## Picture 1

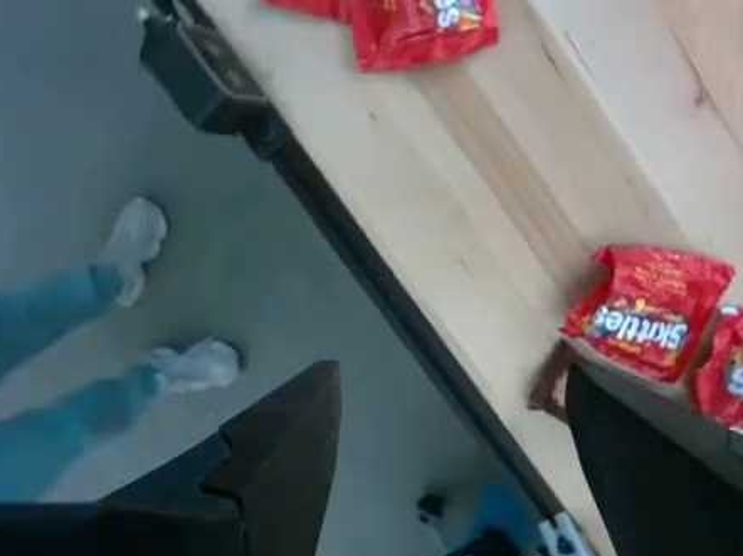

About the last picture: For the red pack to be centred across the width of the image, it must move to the left.
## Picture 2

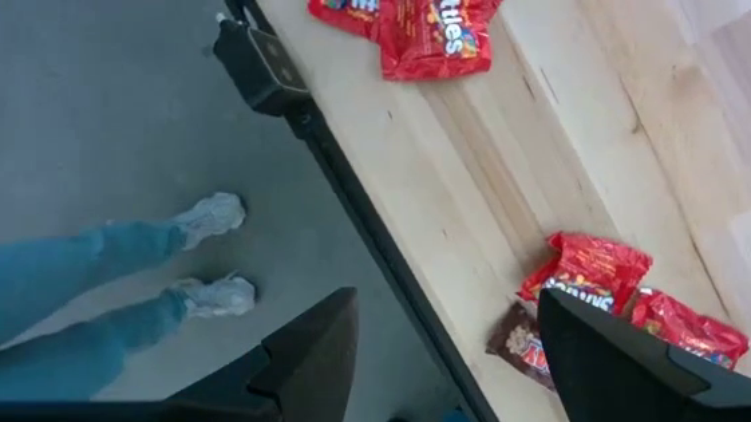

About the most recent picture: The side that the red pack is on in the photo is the right.
